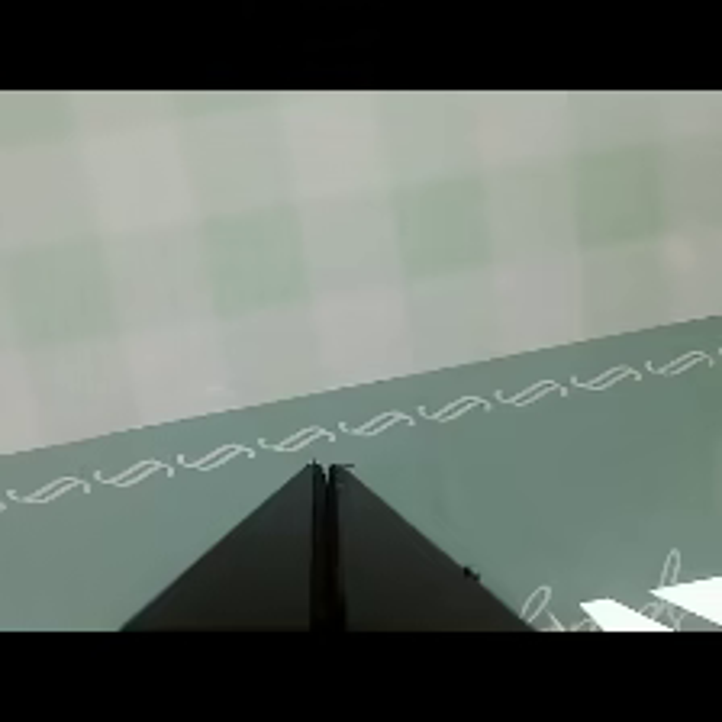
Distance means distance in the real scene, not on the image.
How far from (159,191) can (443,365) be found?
0.448 feet

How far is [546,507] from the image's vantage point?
0.349 metres

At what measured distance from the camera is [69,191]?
0.298m

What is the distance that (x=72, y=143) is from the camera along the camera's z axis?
295 mm

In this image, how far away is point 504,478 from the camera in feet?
1.128

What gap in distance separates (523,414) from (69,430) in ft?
0.632

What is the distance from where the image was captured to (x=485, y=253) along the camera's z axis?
325 mm

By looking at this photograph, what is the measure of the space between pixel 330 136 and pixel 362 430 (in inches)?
4.79

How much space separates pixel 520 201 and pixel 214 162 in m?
0.126

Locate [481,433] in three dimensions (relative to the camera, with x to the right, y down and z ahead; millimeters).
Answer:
(64, 26, 339)

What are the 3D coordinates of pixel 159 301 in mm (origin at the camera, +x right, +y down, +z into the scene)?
(-71, -29, 311)

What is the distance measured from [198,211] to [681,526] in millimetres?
259

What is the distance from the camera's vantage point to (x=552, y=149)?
0.321 metres

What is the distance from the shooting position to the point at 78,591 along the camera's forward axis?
1.080 ft

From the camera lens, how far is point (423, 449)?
13.27 inches

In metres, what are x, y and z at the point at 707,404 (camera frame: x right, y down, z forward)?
(0.168, 0.014, 0.350)

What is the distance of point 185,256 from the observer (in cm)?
30.9

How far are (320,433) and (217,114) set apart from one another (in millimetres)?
135
